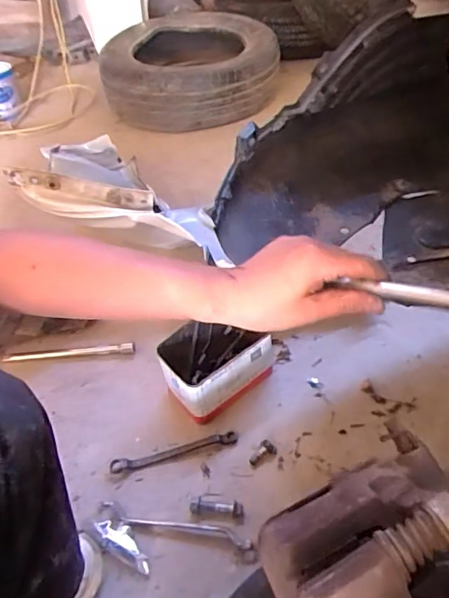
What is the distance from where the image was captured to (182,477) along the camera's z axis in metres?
0.754

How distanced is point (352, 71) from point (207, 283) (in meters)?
0.452

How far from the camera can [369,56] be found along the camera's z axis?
2.236 ft

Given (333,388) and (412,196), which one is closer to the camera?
(412,196)

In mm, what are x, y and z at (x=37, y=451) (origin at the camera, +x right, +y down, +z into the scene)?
(-145, 119, 393)

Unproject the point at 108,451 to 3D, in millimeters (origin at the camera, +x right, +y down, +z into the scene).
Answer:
(-183, 240, 794)

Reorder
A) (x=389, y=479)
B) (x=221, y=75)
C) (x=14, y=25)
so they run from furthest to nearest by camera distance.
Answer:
(x=14, y=25) > (x=221, y=75) > (x=389, y=479)

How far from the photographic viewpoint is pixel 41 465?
0.407 metres

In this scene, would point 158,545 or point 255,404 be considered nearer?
point 158,545

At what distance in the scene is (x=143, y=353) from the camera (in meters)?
0.915

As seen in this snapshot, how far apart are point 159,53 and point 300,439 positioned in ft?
5.049

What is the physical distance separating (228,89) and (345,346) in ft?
3.012

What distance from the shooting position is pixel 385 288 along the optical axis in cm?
39.0

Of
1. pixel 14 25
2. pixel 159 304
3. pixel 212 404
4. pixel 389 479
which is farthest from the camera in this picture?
pixel 14 25

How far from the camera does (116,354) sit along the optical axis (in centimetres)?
92.2

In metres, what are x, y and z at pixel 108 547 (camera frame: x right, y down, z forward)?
(-0.156, 0.334, 0.684)

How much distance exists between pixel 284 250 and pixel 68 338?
654 millimetres

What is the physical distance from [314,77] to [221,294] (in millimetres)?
423

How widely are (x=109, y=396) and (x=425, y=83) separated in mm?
725

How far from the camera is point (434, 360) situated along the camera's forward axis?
2.807 feet

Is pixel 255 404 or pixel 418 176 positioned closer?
pixel 418 176

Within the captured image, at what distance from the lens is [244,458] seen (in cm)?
76.1

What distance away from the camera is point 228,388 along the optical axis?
2.568 ft
